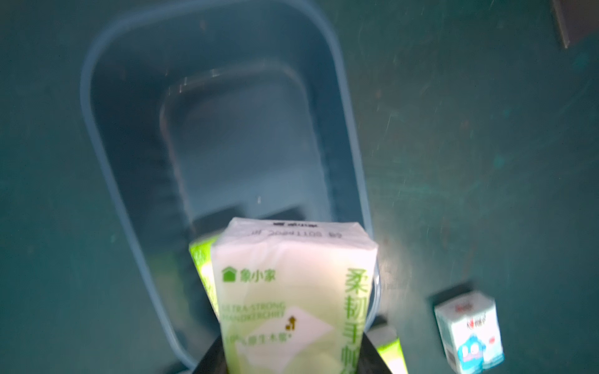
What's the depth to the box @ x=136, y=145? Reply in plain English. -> The camera is 15.6 cm from the box @ x=136, y=145.
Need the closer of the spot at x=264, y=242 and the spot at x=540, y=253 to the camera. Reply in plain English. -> Pretty sure it's the spot at x=264, y=242.
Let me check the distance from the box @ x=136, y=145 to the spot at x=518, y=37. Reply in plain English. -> About 35.2 cm apart.
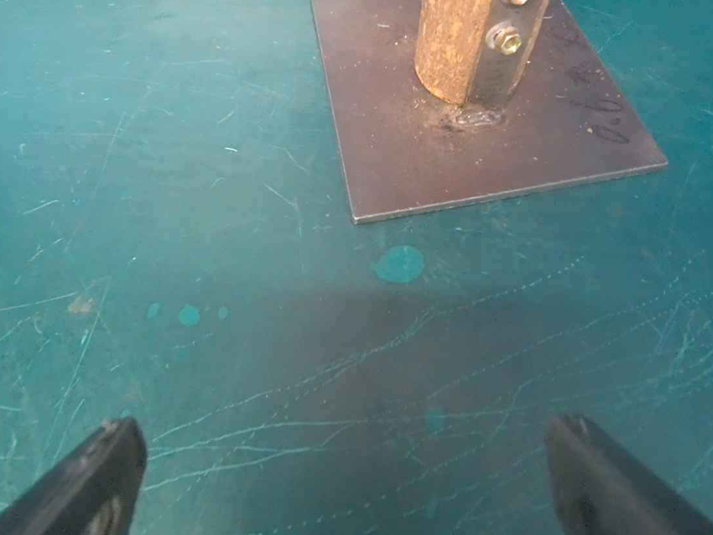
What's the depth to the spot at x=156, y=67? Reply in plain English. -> The camera is 22.8 cm from the spot at x=156, y=67.
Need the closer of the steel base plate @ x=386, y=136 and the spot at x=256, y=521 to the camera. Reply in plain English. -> Pretty sure it's the spot at x=256, y=521.
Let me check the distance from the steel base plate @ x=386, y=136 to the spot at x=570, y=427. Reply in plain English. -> About 14.9 cm apart.
